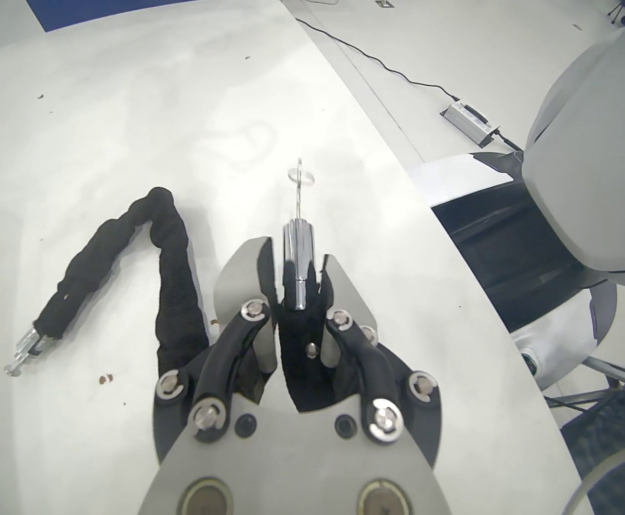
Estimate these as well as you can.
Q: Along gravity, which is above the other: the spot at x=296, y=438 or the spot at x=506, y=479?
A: the spot at x=296, y=438
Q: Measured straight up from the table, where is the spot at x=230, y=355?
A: around 95 mm
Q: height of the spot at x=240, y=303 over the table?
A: around 85 mm
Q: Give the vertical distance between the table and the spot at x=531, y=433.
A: around 0 mm
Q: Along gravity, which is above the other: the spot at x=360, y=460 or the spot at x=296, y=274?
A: the spot at x=360, y=460
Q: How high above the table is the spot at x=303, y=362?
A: around 62 mm
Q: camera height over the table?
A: around 174 mm
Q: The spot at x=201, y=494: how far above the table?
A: around 111 mm
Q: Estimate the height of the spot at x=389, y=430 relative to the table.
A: around 110 mm
